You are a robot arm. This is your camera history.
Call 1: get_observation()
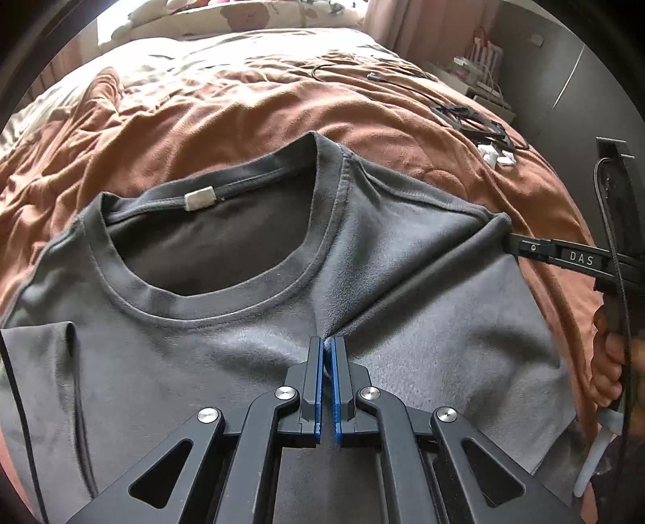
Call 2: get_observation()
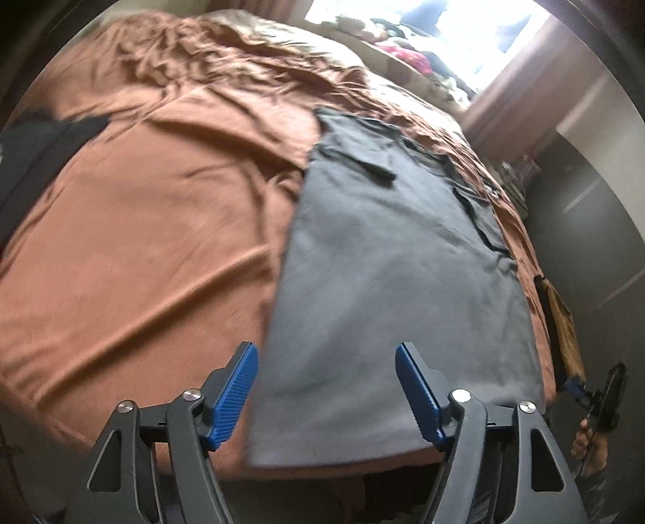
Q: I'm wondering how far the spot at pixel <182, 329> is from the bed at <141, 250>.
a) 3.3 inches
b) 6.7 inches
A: a
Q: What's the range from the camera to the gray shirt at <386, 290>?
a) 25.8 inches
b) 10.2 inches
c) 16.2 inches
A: b
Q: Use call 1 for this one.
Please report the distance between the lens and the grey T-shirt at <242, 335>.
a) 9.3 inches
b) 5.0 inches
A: b
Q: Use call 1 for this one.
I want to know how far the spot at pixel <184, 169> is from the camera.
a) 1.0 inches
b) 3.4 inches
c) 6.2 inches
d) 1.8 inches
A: c
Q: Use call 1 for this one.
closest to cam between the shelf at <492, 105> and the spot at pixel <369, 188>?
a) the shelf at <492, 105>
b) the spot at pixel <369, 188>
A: b
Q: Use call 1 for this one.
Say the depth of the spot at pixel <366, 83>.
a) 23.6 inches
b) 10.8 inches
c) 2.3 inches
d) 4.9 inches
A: b
